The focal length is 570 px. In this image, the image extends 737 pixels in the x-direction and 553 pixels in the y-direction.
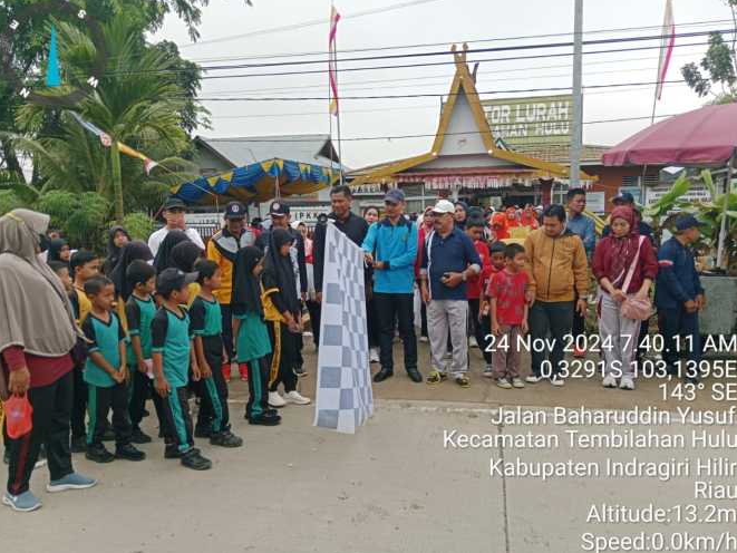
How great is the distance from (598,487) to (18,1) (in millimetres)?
20991

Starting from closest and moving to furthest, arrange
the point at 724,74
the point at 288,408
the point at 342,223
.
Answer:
the point at 288,408, the point at 342,223, the point at 724,74

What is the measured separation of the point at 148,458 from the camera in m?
4.06

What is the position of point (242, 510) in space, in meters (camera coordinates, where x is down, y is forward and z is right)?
(1.34, 3.29, -0.72)

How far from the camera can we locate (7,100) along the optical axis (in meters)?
18.1

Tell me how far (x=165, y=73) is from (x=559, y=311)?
1142 centimetres

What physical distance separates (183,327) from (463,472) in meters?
2.10

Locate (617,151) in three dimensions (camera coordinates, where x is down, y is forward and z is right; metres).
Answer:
(-1.50, 6.87, 2.98)

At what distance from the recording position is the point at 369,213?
7797 millimetres

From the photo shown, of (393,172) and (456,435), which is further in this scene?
(393,172)

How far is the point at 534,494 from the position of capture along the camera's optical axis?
11.3 feet

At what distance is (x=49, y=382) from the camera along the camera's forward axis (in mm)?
3330

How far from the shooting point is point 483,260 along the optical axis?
252 inches

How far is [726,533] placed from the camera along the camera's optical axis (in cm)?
299

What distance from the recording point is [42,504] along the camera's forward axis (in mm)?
3389

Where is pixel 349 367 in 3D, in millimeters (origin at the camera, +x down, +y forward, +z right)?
(645, 4078, -135)

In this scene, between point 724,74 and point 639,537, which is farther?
point 724,74

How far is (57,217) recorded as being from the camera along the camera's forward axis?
11895 mm

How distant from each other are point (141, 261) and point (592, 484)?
11.1ft

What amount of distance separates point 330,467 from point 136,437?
1.61m

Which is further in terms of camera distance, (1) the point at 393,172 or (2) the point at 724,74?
(2) the point at 724,74

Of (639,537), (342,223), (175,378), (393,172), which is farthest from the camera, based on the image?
(393,172)

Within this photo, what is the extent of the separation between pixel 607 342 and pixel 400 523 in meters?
3.16
